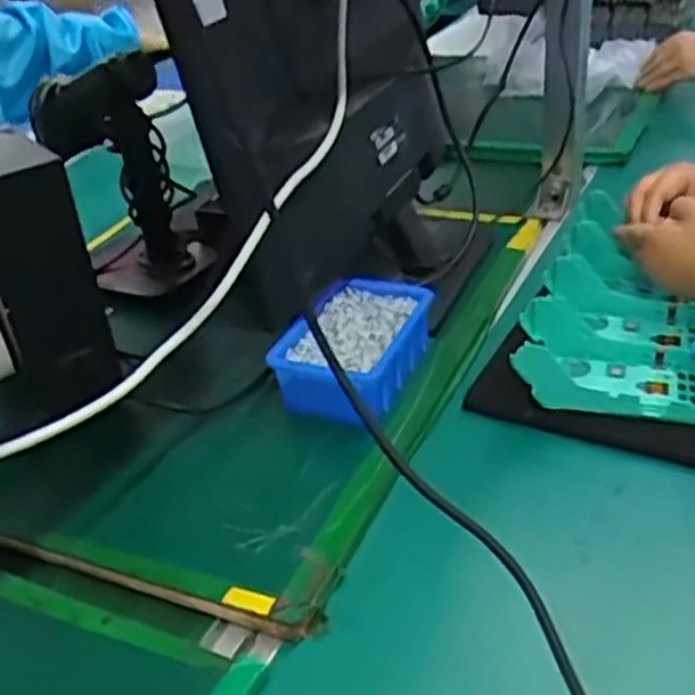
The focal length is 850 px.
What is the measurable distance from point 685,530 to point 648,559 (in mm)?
36

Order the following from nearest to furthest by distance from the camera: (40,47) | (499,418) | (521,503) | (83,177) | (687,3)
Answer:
(521,503)
(499,418)
(83,177)
(40,47)
(687,3)

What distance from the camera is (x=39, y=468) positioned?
0.69m

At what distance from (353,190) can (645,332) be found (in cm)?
28.8

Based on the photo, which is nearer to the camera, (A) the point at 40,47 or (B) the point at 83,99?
(B) the point at 83,99

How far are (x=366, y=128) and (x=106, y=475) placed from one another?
375mm

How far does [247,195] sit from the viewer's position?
26.28 inches

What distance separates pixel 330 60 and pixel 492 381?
301mm

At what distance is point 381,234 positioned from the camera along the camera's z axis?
79.9cm

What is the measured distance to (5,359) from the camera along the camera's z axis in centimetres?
68.1

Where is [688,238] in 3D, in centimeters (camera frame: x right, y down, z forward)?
(28.5, -9.1, 71.5)

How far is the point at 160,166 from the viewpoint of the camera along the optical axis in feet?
2.83

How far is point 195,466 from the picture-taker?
72.2cm

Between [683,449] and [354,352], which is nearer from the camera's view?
[683,449]

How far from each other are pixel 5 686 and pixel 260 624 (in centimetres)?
15.5

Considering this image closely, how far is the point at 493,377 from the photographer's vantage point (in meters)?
0.68

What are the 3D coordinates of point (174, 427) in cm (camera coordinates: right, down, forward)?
(-14.2, 6.6, 70.5)

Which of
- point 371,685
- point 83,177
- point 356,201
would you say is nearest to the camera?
point 371,685

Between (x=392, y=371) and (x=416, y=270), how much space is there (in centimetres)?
16.7

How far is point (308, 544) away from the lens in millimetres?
578

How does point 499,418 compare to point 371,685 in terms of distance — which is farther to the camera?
point 499,418

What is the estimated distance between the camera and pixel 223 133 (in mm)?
646

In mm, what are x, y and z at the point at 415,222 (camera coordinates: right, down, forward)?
(68, -125, 859)
